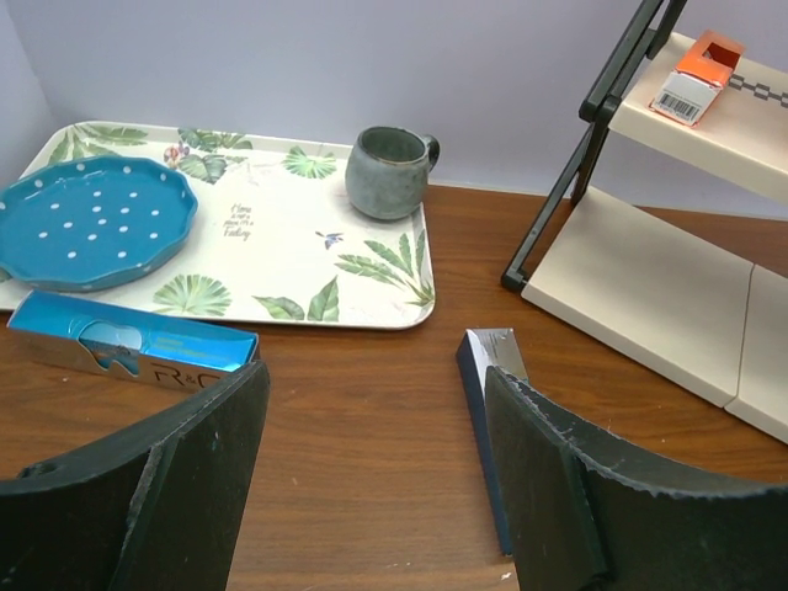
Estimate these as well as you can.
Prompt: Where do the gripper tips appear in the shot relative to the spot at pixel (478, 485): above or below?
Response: above

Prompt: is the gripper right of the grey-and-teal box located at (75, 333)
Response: yes

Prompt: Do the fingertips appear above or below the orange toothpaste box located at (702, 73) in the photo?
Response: below

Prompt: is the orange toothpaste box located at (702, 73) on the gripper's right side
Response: yes

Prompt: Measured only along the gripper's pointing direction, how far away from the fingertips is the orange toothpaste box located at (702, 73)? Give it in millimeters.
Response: 272

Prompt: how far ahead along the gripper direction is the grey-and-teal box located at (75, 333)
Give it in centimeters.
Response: 15.0

